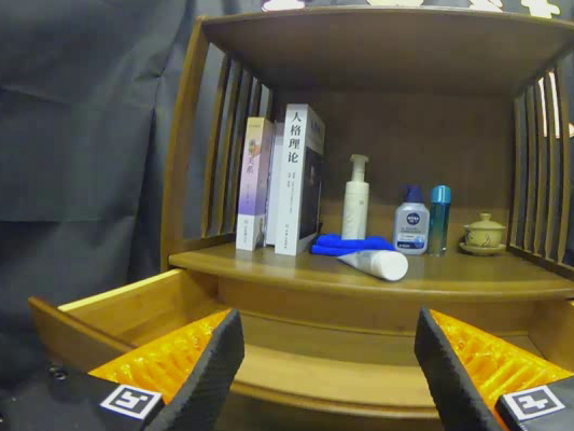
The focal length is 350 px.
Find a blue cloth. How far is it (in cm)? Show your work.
Pixel: (332, 245)
Endpoints: (312, 245), (391, 245)
Apparent size = 391 − 312 = 79 px
Physical size ≈ 13.0 cm
Depth = focal length × physical size ÷ apparent size = 350 × 13.0 ÷ 79 = 57.6 cm
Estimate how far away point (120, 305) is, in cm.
30.0
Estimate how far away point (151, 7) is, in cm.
104.8
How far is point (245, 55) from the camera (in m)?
0.58
